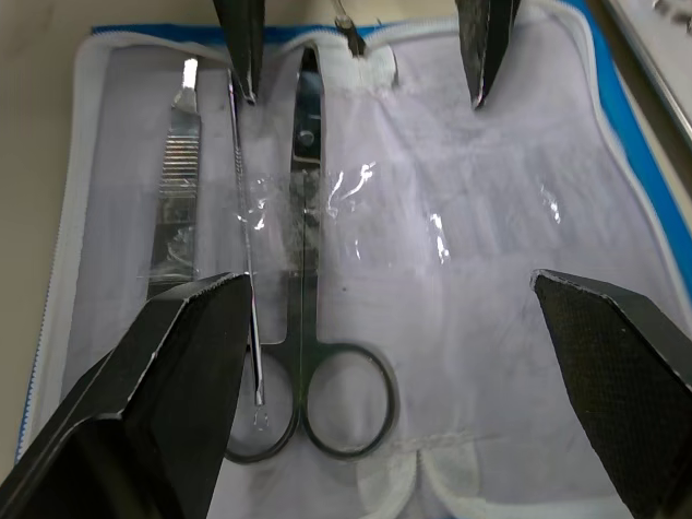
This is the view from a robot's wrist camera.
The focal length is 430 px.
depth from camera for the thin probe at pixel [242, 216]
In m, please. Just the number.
0.127
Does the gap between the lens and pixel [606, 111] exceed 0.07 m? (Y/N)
Y
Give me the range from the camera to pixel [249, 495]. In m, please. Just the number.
0.100
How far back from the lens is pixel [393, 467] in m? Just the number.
0.106
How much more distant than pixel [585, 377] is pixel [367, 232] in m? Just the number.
0.049
